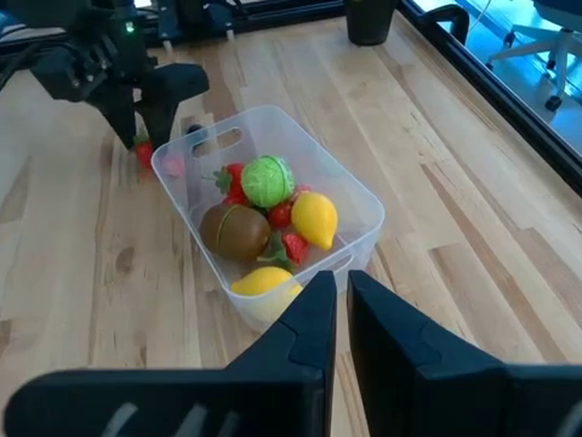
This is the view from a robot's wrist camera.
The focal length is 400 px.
I'm curious how wide the yellow lemon near 314,211 is. Answer in cm.
4.1 cm
the produce near 233,226 how wide
Answer in cm.
6.5 cm
